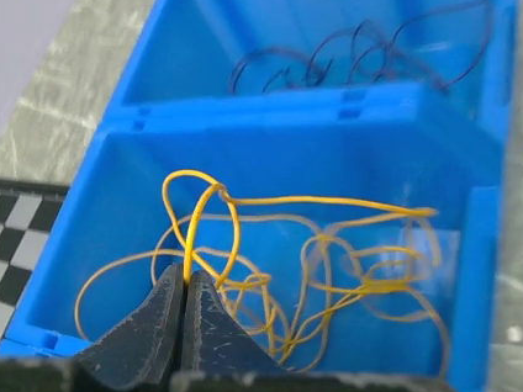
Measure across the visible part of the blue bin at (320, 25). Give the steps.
Actual span ≈ 24.1 cm
Endpoints: (149, 18), (515, 33)
Span in the image = √((515 − 149)² + (33 − 18)²) = 366 px
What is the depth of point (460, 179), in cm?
24.6
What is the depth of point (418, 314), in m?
0.283
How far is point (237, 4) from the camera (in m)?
0.383
